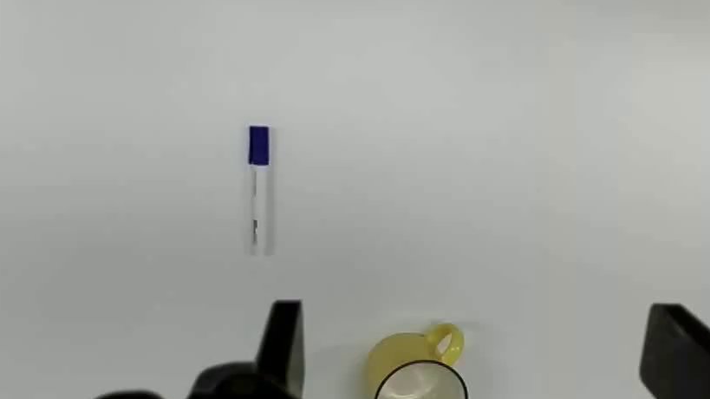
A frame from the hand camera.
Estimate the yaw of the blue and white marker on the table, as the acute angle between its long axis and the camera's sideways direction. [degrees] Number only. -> 88
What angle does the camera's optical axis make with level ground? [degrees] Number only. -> 77
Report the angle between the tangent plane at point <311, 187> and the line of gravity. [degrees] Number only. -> 90
